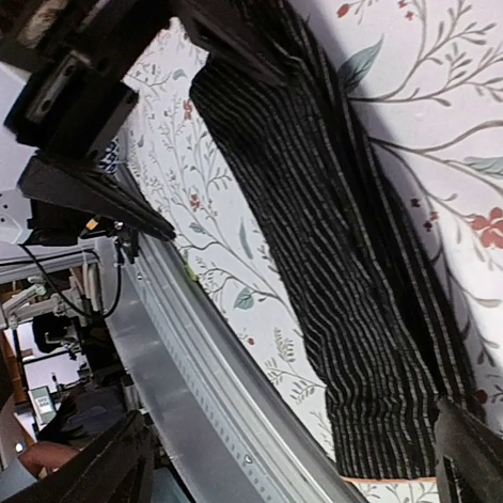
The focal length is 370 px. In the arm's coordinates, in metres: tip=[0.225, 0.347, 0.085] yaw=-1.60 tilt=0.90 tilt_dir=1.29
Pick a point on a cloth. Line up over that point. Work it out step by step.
Cloth: pixel (384, 347)
Spot straight below the gripper: (412, 353)
Error right in the image ≈ -0.014 m
Error up in the image ≈ -0.002 m
Image right, in the arm's axes = (cos(yaw), sin(yaw)) = (cos(-1.60), sin(-1.60)) = (-0.029, -1.000)
Image up, in the arm's axes = (-sin(yaw), cos(yaw)) = (1.000, -0.029)
Move = error right * image right + error up * image up = -0.014 * (-0.029, -1.000) + (-0.002) * (1.000, -0.029) = (-0.002, 0.014) m
New position = tip + move = (0.225, 0.347) + (-0.002, 0.014) = (0.223, 0.361) m
Length of the move = sqrt((-0.002)^2 + 0.014^2) = 0.014 m
Lined up before moving (within 0.02 m)? 0.014 < 0.02, so yes
